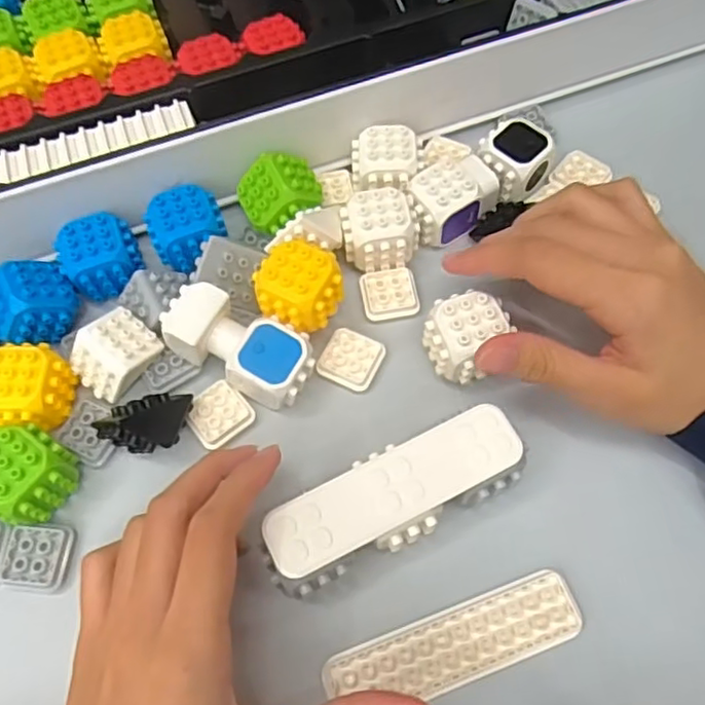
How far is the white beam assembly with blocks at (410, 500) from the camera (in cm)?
26.8
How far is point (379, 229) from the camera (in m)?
0.313
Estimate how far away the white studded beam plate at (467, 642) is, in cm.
26.1
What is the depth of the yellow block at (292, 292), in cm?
30.8
